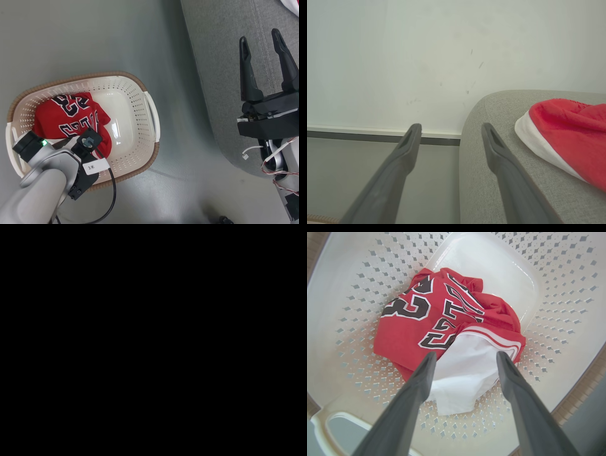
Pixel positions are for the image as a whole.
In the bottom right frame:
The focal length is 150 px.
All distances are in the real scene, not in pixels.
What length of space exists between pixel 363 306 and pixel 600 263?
0.848ft

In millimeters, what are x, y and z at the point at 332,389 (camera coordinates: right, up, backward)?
(-118, -43, -143)

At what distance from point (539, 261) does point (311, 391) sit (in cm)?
30.4

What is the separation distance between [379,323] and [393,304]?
3.2 centimetres

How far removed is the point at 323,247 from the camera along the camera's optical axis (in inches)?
4.42

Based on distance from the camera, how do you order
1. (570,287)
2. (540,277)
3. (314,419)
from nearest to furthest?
1. (314,419)
2. (570,287)
3. (540,277)

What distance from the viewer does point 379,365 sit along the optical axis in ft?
0.69

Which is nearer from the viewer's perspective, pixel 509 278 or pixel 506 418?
pixel 506 418

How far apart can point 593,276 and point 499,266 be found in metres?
0.14

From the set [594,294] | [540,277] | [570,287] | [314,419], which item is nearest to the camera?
[314,419]

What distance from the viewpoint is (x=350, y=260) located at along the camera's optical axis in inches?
5.29

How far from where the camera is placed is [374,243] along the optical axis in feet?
0.48

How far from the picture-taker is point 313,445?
1.006ft

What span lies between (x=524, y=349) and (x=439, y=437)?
163 mm

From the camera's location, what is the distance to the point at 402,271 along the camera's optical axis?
0.684 feet

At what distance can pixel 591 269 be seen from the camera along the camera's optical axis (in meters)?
0.15

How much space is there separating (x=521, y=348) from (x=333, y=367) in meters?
0.21

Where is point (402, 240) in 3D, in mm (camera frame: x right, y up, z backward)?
(-61, 118, -175)

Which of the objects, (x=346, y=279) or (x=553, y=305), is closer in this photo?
(x=346, y=279)

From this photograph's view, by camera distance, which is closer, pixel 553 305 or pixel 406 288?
pixel 553 305

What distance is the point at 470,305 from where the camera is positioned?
199mm

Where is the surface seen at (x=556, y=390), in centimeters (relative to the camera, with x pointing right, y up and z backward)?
(9.7, -4.5, -13.5)

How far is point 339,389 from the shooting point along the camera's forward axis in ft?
0.49
